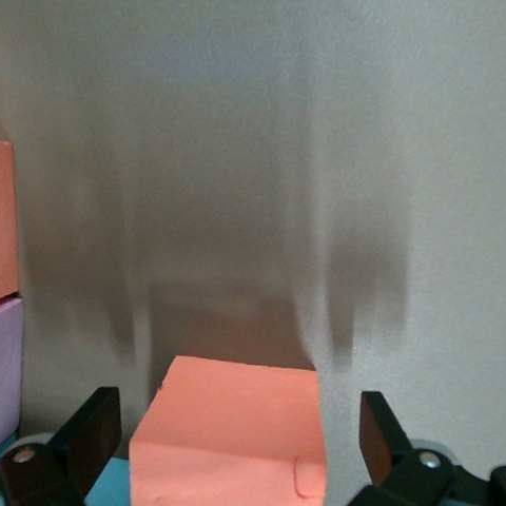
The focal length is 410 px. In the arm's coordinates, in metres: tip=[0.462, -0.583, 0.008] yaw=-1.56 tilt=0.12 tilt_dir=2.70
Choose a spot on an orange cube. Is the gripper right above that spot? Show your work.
Orange cube: pixel (232, 432)
Going straight down, the gripper lands at: (241, 412)
Gap right in the picture ≈ 0.002 m
Gap up in the picture ≈ 0.016 m, ignoring height (the point only appears below the landing spot because of the viewpoint)
Picture right, in the arm's axes = (cos(yaw), sin(yaw)) = (cos(-1.56), sin(-1.56)) = (0.011, -1.000)
Picture up, in the arm's axes = (-sin(yaw), cos(yaw)) = (1.000, 0.011)
Move = gap right · picture right + gap up · picture up = 0.002 · (0.011, -1.000) + 0.016 · (1.000, 0.011) = (0.016, -0.002) m
New position = tip + move = (0.462, -0.583) + (0.016, -0.002) = (0.478, -0.585) m
Distance to move = √(0.016² + (-0.002)²) = 0.016 m
Lined up (within 0.02 m)? 0.016 < 0.02, so yes
